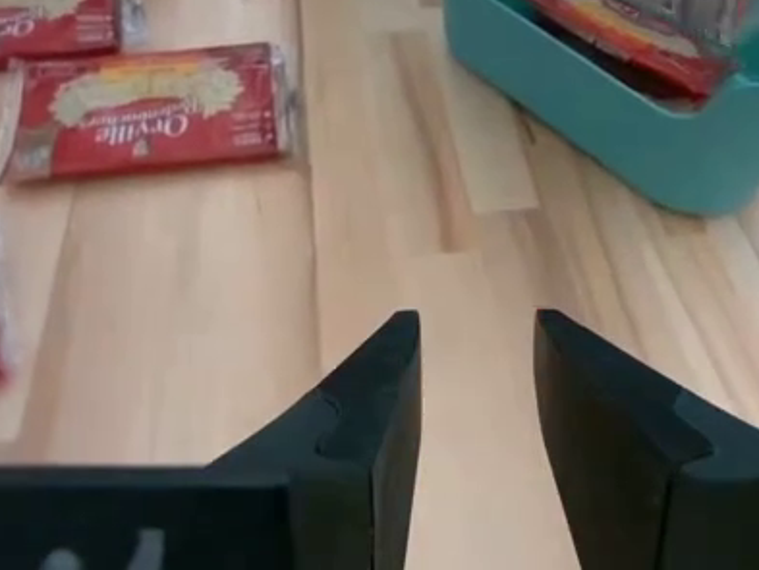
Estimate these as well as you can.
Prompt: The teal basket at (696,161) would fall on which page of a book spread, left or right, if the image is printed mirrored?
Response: left

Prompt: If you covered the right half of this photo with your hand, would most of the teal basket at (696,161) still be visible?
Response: no

